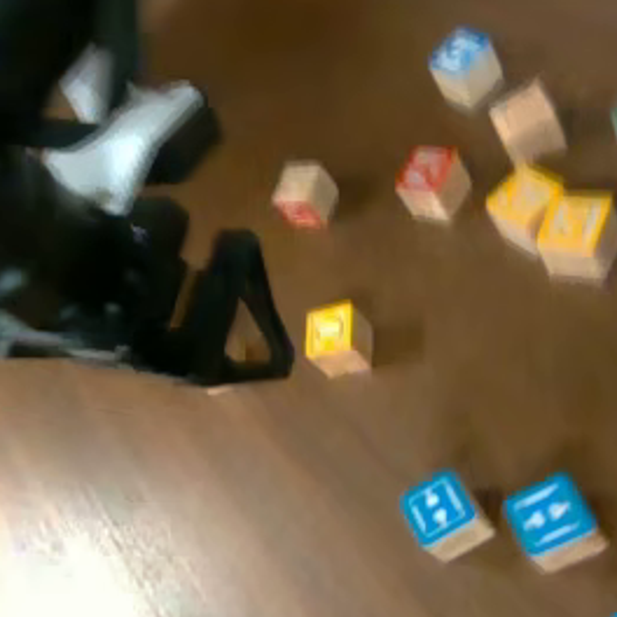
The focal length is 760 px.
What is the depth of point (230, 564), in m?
0.467
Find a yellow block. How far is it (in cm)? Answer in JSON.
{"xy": [578, 213], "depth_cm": 39.6}
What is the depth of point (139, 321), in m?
0.286
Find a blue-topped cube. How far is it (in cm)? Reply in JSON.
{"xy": [445, 517], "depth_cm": 36.8}
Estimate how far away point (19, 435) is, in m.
0.651
